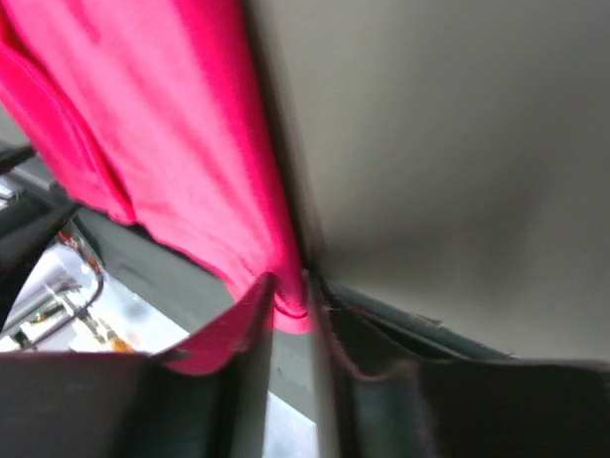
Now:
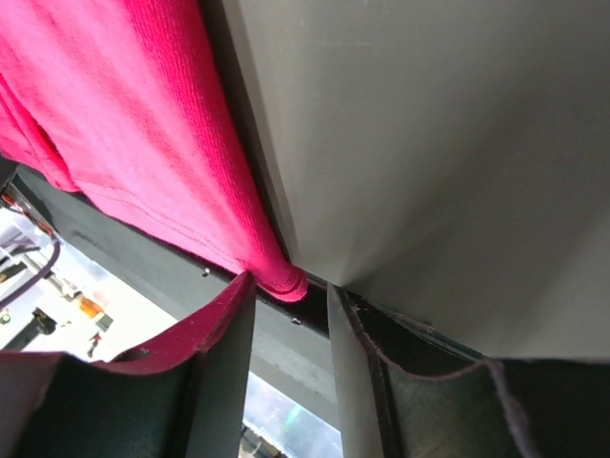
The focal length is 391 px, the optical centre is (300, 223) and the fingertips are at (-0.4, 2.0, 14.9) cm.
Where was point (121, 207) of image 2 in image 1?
[173, 232]
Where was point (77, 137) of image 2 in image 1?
[143, 172]
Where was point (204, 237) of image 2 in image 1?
[242, 256]
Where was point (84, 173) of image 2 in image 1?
[145, 202]
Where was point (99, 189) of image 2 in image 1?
[156, 216]
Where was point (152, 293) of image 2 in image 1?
[187, 321]
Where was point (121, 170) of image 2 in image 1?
[177, 199]
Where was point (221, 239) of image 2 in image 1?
[256, 257]
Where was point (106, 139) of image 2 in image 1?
[168, 172]
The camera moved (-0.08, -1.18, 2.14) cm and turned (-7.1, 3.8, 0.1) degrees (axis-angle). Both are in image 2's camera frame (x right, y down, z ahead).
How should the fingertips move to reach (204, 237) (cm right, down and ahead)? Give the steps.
In image 1: (242, 256)
Lens distortion: small
With the camera's turn undone = (242, 256) rotated by (7.1, -3.8, -0.1) degrees = (215, 208)
Disparity in y = 208 - 237 = -29 px
Pixels from centre = 208 - 223 = -15 px
Depth = (focal length * move down - pixels from centre * move ahead) / disparity = (391 * (-1.18) - (-15) * 2.14) / (-29) = (-461.38 - (-32.1)) / (-29) = -429.28 / (-29) = 14.8 cm
Right of the camera = (x - centre x) * depth / focal length = (204 - 300) * 14.8 / 391 = -3.6 cm
Down from the camera = (y - centre y) * depth / focal length = (237 - 223) * 14.8 / 391 = 0.5 cm
Offset = (right, down, depth) - fingertips = (-3.6, 0.5, 14.8) - (-0.4, 2.0, 14.9) = (-3.2, -1.5, -0.1) cm
Would the fingertips close on that exact spot? maybe
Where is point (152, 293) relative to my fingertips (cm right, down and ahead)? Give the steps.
In image 1: (187, 321)
Lens distortion: small
With the camera's turn undone = (187, 321) rotated by (7.1, -3.8, -0.1) degrees = (161, 273)
Disparity in y = 273 - 293 = -20 px
Pixels from centre = 273 - 223 = 50 px
Depth = (focal length * move down - pixels from centre * move ahead) / disparity = (391 * (-1.18) - 50 * 2.14) / (-20) = (-461.38 - 107) / (-20) = -568.38 / (-20) = 28.4 cm
Right of the camera: about -10.9 cm
Down from the camera: about 5.1 cm
Offset = (right, down, depth) - fingertips = (-10.9, 5.1, 28.4) - (-0.4, 2.0, 14.9) = (-10.5, 3.1, 13.5) cm
Would the fingertips close on that exact spot? no
